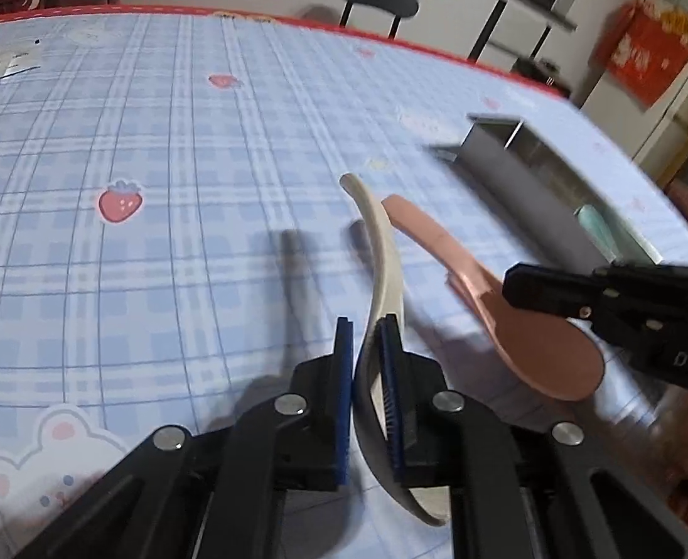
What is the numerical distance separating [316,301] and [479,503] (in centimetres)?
13.5

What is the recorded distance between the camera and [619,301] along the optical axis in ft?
0.423

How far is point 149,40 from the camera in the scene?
0.959 ft

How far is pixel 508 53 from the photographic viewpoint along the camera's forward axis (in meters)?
1.420

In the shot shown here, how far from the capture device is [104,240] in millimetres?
160

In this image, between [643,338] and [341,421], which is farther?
[643,338]

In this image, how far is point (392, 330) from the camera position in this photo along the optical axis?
0.374 ft

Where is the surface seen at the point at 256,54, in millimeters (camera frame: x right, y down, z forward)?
(-90, -219, 330)

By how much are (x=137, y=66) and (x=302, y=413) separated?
0.318 metres

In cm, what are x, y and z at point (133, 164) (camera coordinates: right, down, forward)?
(-12.4, -6.3, 19.4)

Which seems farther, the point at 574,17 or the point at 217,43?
the point at 574,17

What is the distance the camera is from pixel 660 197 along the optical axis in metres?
0.539

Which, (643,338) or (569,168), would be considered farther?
(569,168)

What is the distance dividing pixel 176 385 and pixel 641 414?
0.921 ft

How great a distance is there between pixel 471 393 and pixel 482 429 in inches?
4.37

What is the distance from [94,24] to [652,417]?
2.051 ft

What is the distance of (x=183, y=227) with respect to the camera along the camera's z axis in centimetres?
18.1

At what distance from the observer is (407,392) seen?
87 millimetres

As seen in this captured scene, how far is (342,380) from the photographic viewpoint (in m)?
0.095

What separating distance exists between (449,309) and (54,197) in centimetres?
22.4

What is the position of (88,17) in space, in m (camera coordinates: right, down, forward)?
(-0.303, -0.285, 0.293)

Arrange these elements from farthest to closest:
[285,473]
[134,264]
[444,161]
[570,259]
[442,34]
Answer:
[442,34]
[444,161]
[570,259]
[134,264]
[285,473]

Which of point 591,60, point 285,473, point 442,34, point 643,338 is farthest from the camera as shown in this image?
point 591,60
